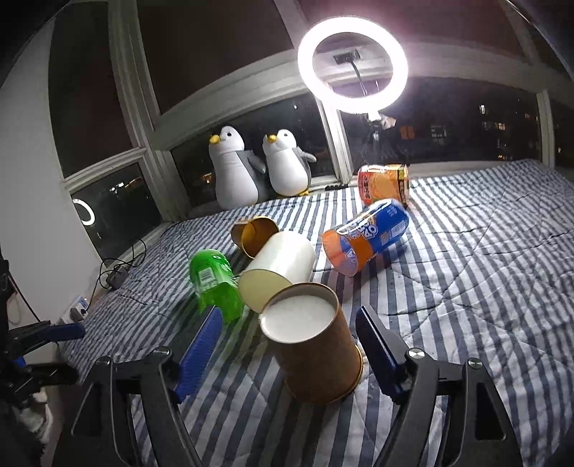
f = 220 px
[request] How far does pixel column 435, row 135 lie from the point of view of this shot in millimetres? A rough figure will do. Number only.
[reply] 518
[request] Please determine whether pixel column 236, row 129 is closer to the camera than pixel column 183, row 307. Yes or no?
[reply] No.
[request] Range to pixel column 225, row 93 in millimetres? A rough figure will do. Number only.
[reply] 574
[request] distance from camera to pixel column 420, row 137 in millimetres? A rough figure will do. Number only.
[reply] 540
[request] Out of pixel column 202, row 127 and pixel column 281, row 226, which one is the farther away?
[reply] pixel column 202, row 127
[request] How far would I have to move to get from pixel column 281, row 226 to pixel column 183, row 307 in a straight line in millimetres? A rough figure will do. Number only.
[reply] 266
